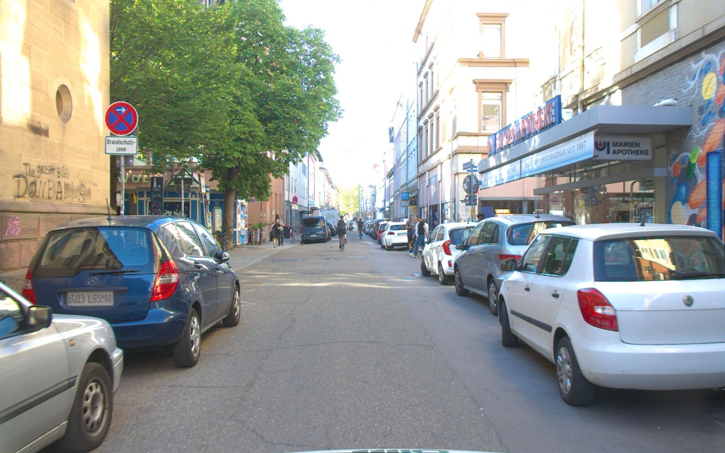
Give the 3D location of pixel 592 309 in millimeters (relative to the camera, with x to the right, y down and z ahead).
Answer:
(1828, 672, 4972)

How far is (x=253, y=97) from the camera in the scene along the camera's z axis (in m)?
27.3

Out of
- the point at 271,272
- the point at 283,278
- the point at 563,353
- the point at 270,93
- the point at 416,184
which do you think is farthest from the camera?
the point at 416,184

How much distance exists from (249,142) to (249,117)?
2.25 meters

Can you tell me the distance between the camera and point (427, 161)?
45.7 metres

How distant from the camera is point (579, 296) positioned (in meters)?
5.10

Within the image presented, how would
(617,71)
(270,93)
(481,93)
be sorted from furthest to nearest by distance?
(481,93)
(270,93)
(617,71)

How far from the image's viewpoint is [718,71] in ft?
32.2

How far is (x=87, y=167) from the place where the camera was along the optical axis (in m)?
14.1

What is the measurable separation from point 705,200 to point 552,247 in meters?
5.45

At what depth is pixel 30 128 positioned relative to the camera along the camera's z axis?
11595 mm

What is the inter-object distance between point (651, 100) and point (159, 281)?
1003 cm

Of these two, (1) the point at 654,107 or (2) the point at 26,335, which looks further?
(1) the point at 654,107

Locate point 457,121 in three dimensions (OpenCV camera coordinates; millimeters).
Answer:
(4858, -5290, 33315)

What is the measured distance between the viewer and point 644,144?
37.4ft

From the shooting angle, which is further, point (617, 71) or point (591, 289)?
point (617, 71)

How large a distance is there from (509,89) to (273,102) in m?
13.0

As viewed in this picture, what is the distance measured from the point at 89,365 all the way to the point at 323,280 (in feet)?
38.9

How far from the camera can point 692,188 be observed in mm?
10543

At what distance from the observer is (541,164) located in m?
13.7

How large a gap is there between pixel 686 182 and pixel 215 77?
12.9 m

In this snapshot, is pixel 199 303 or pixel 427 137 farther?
pixel 427 137

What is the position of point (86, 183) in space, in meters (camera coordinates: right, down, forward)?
(-6.52, -0.87, 14.10)
